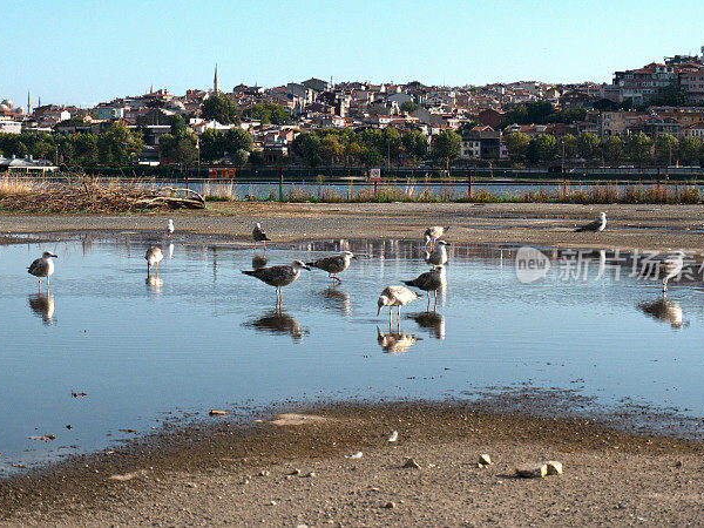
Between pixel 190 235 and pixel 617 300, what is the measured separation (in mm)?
12554

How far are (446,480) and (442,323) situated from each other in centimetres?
512

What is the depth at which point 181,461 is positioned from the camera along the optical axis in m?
5.55

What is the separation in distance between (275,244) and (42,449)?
1416 centimetres

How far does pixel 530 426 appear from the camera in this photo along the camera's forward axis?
638cm

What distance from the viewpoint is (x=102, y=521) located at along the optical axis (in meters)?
4.65

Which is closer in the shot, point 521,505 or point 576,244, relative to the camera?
point 521,505

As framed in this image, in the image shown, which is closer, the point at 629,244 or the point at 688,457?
the point at 688,457

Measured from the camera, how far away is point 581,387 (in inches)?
294

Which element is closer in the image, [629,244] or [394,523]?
[394,523]

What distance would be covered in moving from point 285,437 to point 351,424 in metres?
0.52

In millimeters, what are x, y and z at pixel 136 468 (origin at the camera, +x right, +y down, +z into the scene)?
(-1217, 1158, 5394)

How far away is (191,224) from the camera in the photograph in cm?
2554

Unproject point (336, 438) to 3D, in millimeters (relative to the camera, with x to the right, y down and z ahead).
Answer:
(-100, 1094, 6049)

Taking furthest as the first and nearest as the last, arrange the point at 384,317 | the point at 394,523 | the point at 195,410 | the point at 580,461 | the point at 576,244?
the point at 576,244 → the point at 384,317 → the point at 195,410 → the point at 580,461 → the point at 394,523

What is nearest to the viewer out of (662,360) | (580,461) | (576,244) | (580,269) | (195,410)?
(580,461)

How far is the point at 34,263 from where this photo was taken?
1280 centimetres

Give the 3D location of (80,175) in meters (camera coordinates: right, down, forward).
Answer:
(-9.35, -3.05, 32.78)

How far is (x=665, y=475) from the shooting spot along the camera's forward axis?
540 centimetres

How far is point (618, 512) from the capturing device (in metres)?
4.85

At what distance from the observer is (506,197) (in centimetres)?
4130

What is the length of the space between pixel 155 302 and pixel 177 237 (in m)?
10.1

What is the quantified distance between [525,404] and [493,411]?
318 mm
